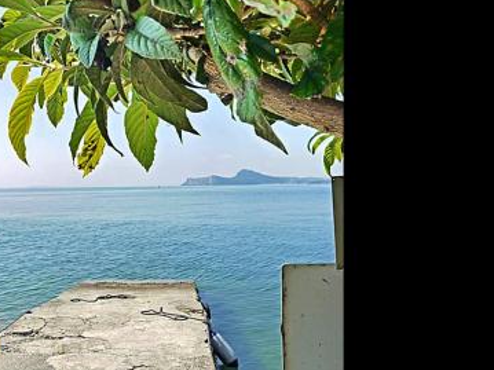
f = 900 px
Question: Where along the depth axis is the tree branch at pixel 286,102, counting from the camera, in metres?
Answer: 3.050m.

